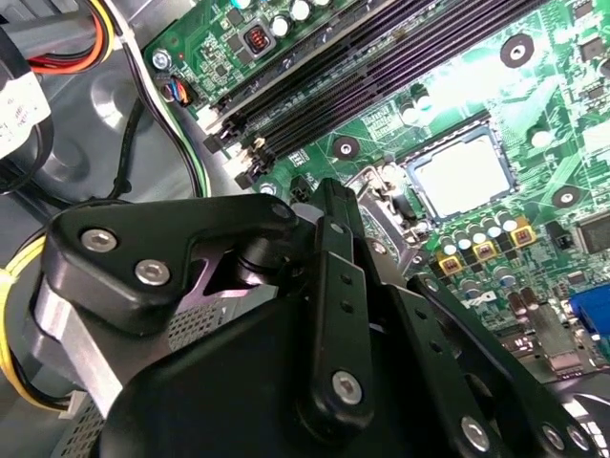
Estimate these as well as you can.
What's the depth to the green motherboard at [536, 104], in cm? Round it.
15

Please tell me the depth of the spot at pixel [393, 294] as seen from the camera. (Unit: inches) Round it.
4

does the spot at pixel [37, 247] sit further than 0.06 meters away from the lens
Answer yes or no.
Yes

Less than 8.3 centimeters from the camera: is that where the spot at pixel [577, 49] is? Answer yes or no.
No

